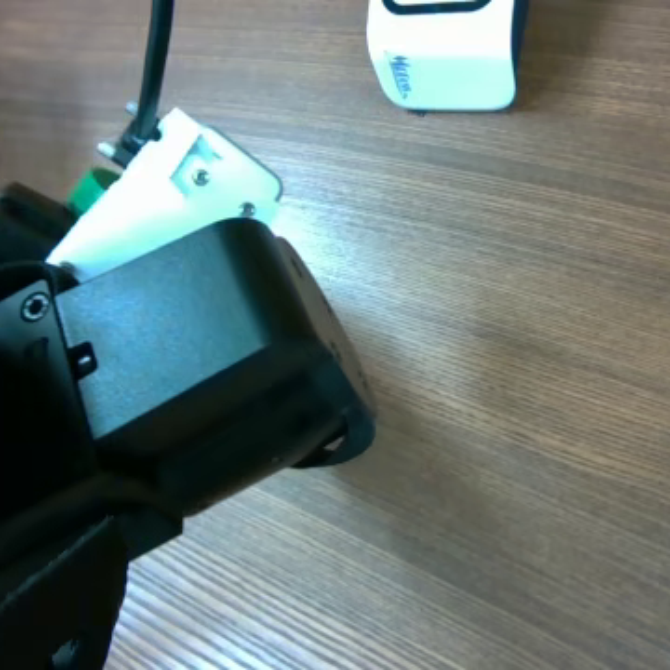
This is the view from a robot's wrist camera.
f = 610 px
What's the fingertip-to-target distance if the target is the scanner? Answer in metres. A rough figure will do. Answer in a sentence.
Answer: From the end effector fingertips to the scanner it is 0.33 metres.
